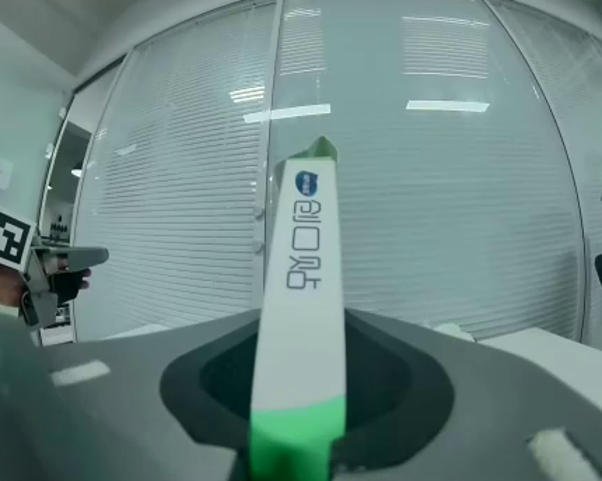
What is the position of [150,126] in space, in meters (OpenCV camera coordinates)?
(-0.706, -0.498, 0.769)

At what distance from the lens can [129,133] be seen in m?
0.805

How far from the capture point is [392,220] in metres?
0.525

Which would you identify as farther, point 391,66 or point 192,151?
point 192,151

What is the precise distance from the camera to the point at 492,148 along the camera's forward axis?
1.500 feet

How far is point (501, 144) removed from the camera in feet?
1.469

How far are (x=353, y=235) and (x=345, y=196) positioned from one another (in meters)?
0.109

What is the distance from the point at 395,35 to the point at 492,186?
0.656m

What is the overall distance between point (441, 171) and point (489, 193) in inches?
6.22

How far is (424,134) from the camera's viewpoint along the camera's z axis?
19.97 inches

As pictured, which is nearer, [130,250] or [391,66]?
[391,66]

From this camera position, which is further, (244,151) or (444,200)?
(244,151)

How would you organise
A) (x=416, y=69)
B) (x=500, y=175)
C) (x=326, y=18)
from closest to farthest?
1. (x=500, y=175)
2. (x=416, y=69)
3. (x=326, y=18)

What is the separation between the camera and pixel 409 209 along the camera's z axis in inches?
20.30

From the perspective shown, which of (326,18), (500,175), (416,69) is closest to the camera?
(500,175)

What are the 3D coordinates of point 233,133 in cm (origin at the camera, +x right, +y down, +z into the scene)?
(-24.2, -36.7, 65.8)

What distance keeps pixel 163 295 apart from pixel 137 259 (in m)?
0.193

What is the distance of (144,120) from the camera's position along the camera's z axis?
0.784 metres

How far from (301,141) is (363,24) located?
60.4 cm

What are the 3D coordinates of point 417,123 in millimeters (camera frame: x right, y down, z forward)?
(348, -336, 511)

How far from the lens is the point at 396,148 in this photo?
1.724ft

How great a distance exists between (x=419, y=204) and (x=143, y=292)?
0.983m

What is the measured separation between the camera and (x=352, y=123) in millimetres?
557
